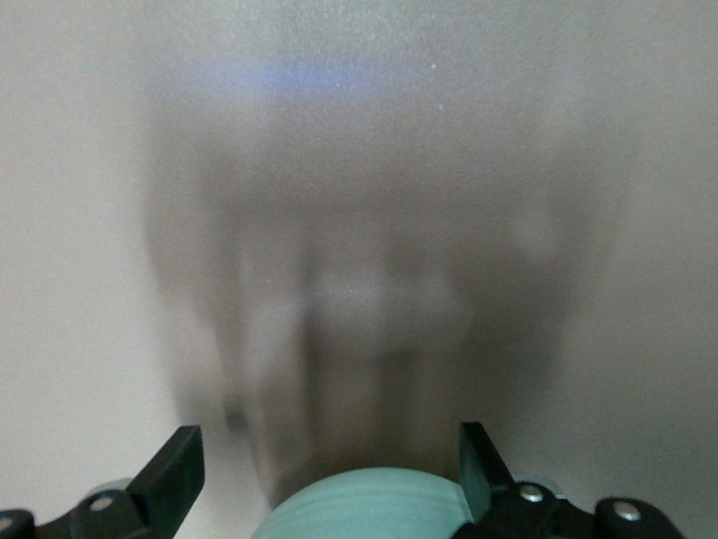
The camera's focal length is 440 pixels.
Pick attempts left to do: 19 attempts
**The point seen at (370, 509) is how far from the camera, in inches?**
5.8

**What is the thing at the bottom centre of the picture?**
It is a rounded, pale teal object with a smooth, curved top, only partly in view.

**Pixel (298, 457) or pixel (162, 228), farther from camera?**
pixel (298, 457)

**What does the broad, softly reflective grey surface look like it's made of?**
Brushed or satin metal

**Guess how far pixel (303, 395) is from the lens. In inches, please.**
6.8

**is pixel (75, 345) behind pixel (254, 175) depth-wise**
yes

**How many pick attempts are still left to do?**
There are 19 attempts left to do.

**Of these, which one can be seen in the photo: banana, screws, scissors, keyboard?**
Screws

